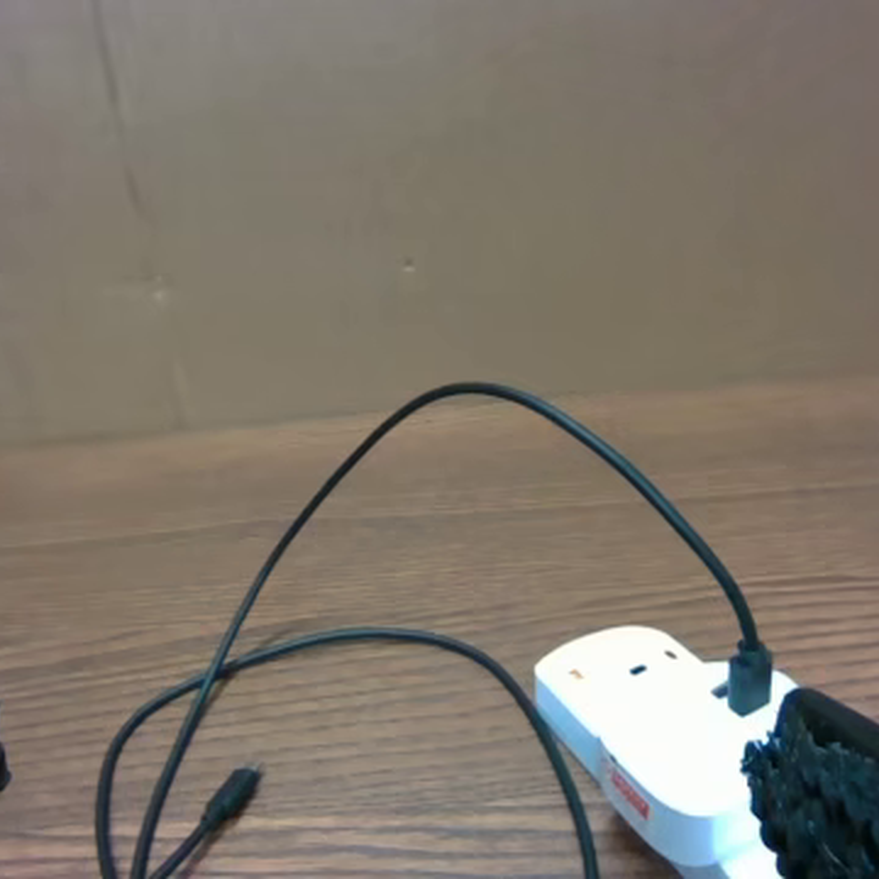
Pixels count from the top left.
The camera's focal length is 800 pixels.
[request] how far from the white adapter seen at x=684, y=809 are the gripper tips right now
[reply] The gap is 177 mm.
